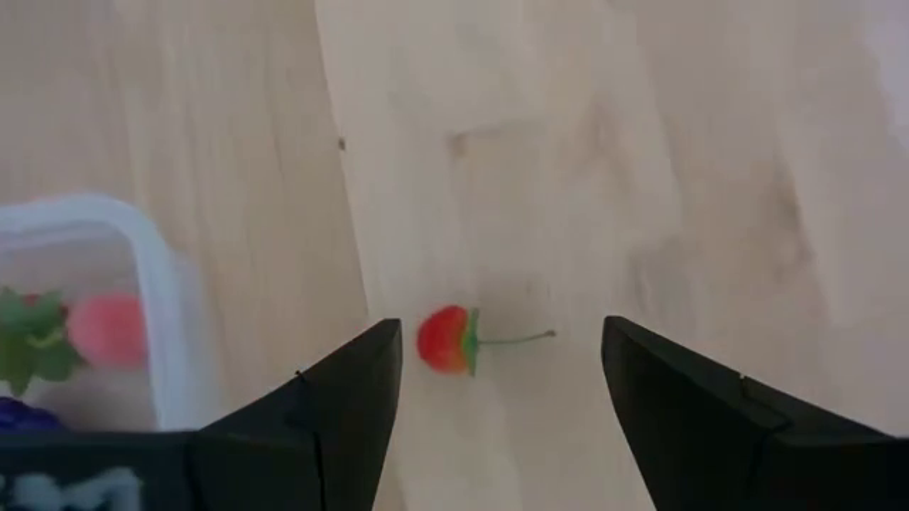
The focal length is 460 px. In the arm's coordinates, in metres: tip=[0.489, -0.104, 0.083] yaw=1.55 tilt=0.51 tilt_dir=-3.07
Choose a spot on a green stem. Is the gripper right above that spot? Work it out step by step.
Green stem: pixel (550, 332)
Where the gripper would land: (492, 331)
Gap right in the image ≈ 0.025 m
Gap up in the image ≈ 0.000 m
Image right, in the arm's axes = (cos(yaw), sin(yaw)) = (cos(1.55), sin(1.55)) = (0.021, 1.000)
Image up, in the arm's axes = (-sin(yaw), cos(yaw)) = (-1.000, 0.021)
Move = gap right × image right + gap up × image up = 0.025 × (0.021, 1.000) + 0.000 × (-1.000, 0.021) = (0.001, 0.025) m
Goal = tip + move = (0.489, -0.104) + (0.001, 0.025) = (0.490, -0.079) m
Length of the move = √(0.001² + 0.025²) = 0.025 m
Lined up (within 0.02 m)? 0.025 ≥ 0.02, so no
